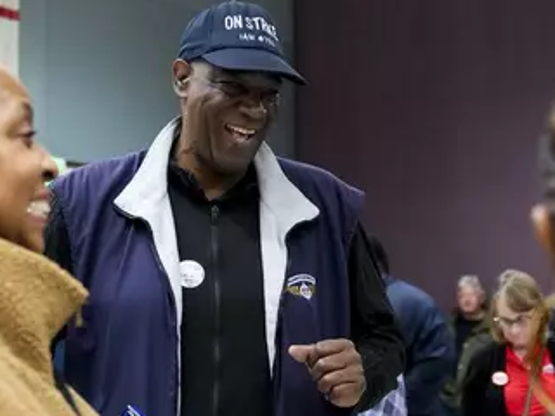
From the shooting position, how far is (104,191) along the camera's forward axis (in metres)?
2.11

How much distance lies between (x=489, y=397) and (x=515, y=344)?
0.26 meters

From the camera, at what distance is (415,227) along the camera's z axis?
7.13 meters

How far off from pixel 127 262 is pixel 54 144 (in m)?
3.88

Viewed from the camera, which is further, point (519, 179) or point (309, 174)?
point (519, 179)

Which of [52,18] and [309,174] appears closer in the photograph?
[309,174]

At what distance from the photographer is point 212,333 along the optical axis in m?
2.03

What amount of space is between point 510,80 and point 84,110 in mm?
2559

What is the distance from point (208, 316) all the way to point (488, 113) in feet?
16.9

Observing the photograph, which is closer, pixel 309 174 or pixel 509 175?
pixel 309 174

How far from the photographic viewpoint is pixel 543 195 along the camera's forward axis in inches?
31.4

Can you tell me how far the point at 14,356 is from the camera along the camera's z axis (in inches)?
55.0

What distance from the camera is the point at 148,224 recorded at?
2.07 meters

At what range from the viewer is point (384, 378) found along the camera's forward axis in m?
2.16

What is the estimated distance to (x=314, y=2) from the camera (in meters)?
7.62

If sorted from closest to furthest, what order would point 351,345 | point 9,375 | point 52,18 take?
point 9,375
point 351,345
point 52,18

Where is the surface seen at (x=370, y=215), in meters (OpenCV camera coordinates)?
(0.60, 0.05, 7.35)

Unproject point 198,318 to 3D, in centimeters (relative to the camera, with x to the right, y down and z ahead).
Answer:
(-14, 20, 203)

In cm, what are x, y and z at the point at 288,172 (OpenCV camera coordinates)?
(2, -7, 223)

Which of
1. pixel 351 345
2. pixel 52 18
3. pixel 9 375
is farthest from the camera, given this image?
pixel 52 18

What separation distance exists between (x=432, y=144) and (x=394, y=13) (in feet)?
2.94

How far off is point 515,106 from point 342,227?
4.85 m

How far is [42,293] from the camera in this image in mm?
1429
